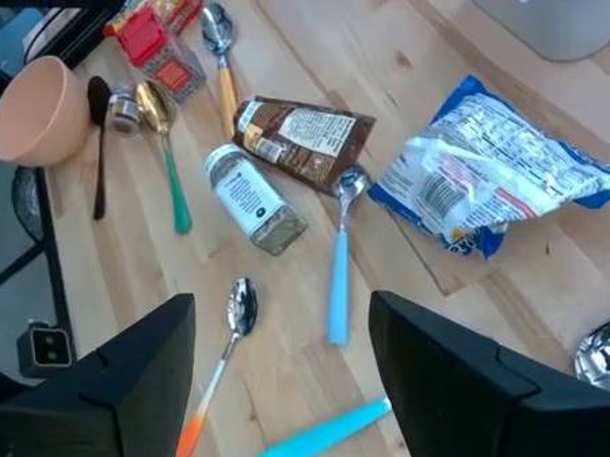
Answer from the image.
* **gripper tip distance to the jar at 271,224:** 0.257 m
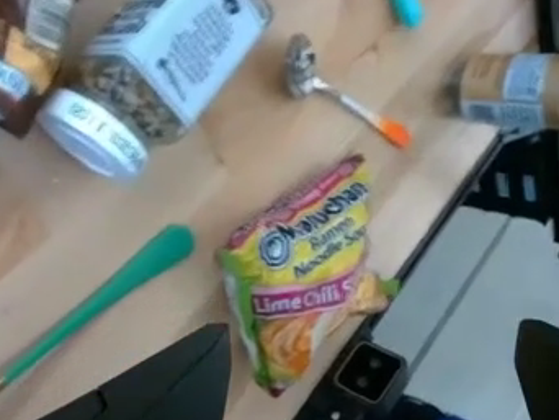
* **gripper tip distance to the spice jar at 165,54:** 0.159 m
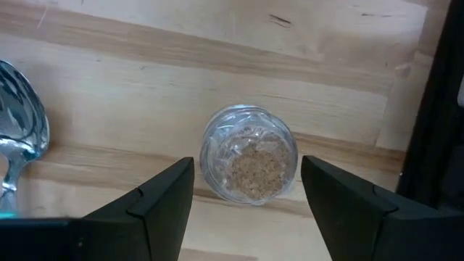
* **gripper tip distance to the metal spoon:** 0.123 m
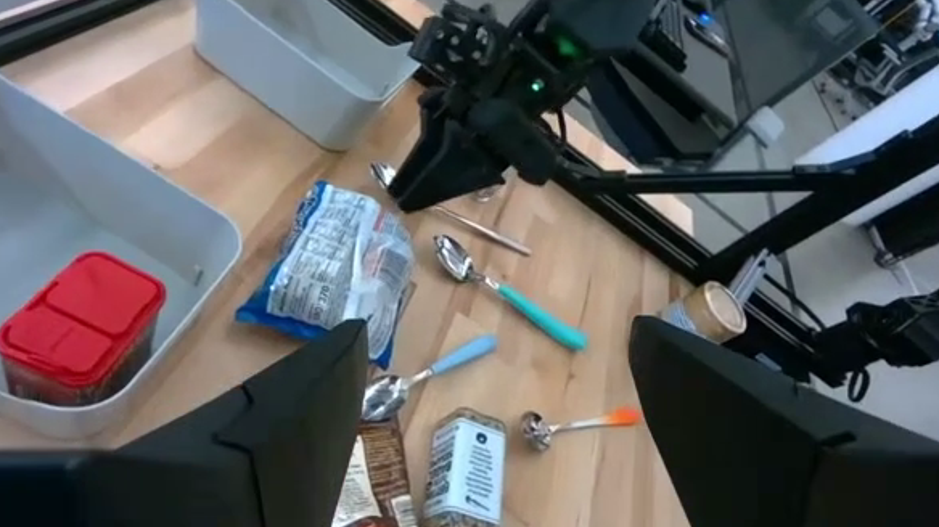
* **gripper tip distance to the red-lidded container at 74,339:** 0.232 m
